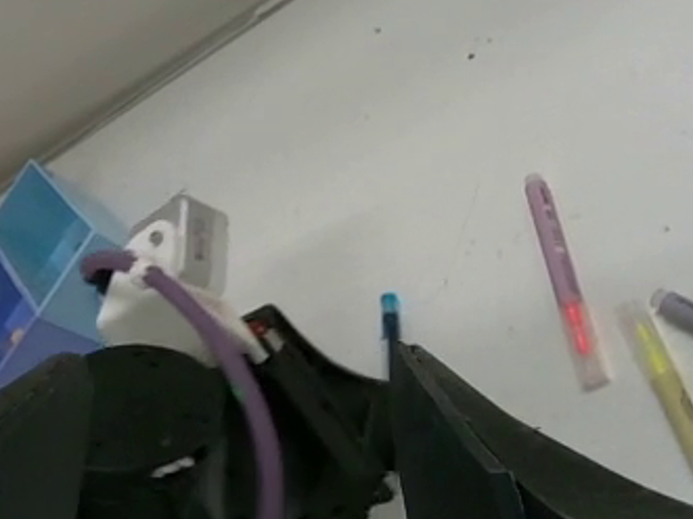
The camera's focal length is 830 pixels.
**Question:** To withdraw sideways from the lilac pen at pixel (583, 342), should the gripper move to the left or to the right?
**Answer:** Left.

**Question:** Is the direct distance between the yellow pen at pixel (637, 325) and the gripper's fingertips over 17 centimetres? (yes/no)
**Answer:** Yes.

